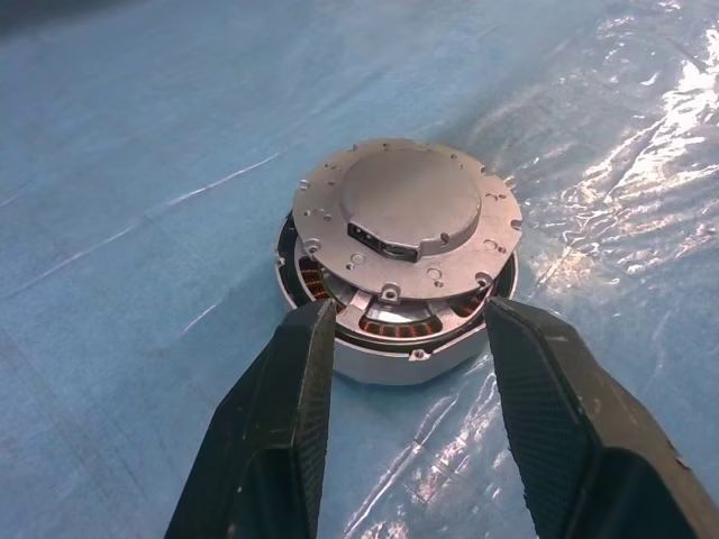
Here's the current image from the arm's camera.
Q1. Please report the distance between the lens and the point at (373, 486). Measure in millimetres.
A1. The depth is 152 millimetres.

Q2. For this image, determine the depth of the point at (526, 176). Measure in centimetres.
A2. The point at (526, 176) sits about 25.0 centimetres away.

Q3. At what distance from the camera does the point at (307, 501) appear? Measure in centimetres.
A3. The camera is 6.8 centimetres from the point at (307, 501).

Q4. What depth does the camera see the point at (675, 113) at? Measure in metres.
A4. About 0.292 metres from the camera.

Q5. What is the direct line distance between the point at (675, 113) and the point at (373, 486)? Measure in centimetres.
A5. Straight line: 30.7 centimetres.

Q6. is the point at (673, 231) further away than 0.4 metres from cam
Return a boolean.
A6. false

